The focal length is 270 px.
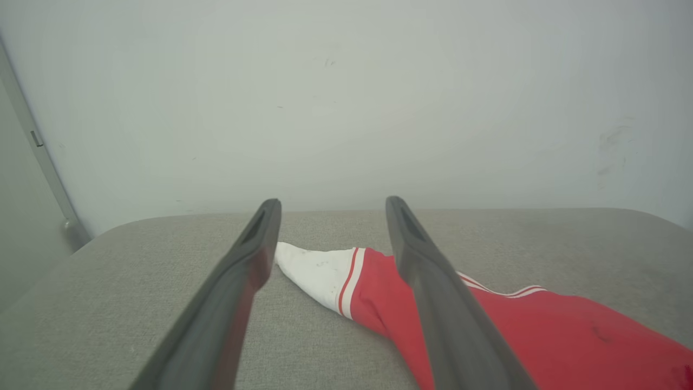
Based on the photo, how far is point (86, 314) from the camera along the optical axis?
0.267m

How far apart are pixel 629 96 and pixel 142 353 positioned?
103.0cm

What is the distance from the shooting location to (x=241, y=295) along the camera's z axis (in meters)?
0.067

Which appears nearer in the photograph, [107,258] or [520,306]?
[520,306]

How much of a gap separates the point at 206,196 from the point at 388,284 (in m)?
0.538

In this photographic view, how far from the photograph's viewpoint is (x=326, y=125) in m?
0.590

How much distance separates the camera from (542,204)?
713 mm

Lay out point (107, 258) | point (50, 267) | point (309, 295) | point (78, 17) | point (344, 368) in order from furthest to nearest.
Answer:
point (50, 267)
point (78, 17)
point (107, 258)
point (309, 295)
point (344, 368)

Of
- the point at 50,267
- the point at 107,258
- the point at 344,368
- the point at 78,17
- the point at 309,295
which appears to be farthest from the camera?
the point at 50,267

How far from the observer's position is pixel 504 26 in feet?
1.733

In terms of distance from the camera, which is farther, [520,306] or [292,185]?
[292,185]

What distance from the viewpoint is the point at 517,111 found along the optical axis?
60.2 cm

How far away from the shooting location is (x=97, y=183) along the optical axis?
0.616 metres

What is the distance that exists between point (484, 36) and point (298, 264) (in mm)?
576

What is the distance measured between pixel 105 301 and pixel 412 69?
2.036ft

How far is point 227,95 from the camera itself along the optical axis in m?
0.552

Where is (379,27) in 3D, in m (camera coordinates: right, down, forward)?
(0.072, -0.317, 0.518)

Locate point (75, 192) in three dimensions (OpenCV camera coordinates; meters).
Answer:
(-0.662, 0.013, 0.623)

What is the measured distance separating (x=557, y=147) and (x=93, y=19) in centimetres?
105.8

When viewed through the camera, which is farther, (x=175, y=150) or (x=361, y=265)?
(x=175, y=150)

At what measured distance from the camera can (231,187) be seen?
2.095 feet

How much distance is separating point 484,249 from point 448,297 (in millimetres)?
367

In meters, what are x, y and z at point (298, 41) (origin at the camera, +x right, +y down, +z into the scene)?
(-0.090, -0.289, 0.520)
